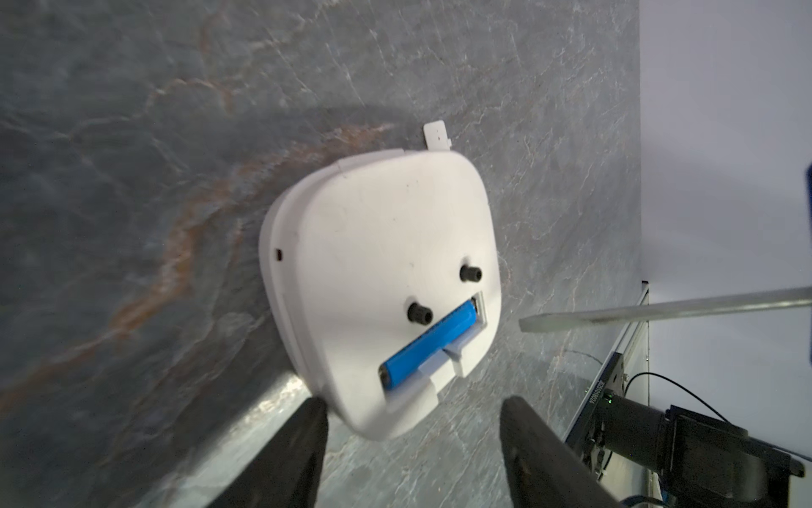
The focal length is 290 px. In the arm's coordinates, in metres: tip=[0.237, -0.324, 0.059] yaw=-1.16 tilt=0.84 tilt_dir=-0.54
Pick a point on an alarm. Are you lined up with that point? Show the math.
Alarm: pixel (386, 246)
Spot straight below the gripper: (397, 404)
Gap right in the picture ≈ -0.005 m
Gap up in the picture ≈ 0.053 m
Picture right, in the arm's axes = (cos(yaw), sin(yaw)) = (cos(-1.16), sin(-1.16)) = (0.399, -0.917)
Picture up, in the arm's axes = (-sin(yaw), cos(yaw)) = (0.917, 0.399)
Move = gap right × picture right + gap up × picture up = -0.005 × (0.399, -0.917) + 0.053 × (0.917, 0.399) = (0.047, 0.026) m
Goal = tip + move = (0.237, -0.324) + (0.047, 0.026) = (0.284, -0.298) m
Distance to move = √(0.047² + 0.026²) = 0.054 m
Lined up (within 0.02 m)? 0.054 ≥ 0.02, so no
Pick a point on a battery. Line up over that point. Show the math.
Battery: pixel (429, 347)
Spot straight below the gripper: (397, 404)
Gap right in the picture ≈ 0.016 m
Gap up in the picture ≈ 0.016 m
Picture right, in the arm's axes = (cos(yaw), sin(yaw)) = (cos(-1.16), sin(-1.16)) = (0.399, -0.917)
Picture up, in the arm's axes = (-sin(yaw), cos(yaw)) = (0.917, 0.399)
Move = gap right × picture right + gap up × picture up = 0.016 × (0.399, -0.917) + 0.016 × (0.917, 0.399) = (0.021, -0.008) m
Goal = tip + move = (0.237, -0.324) + (0.021, -0.008) = (0.258, -0.332) m
Distance to move = √(0.021² + (-0.008)²) = 0.022 m
Lined up before the move (within 0.02 m)? 0.022 ≥ 0.02, so no
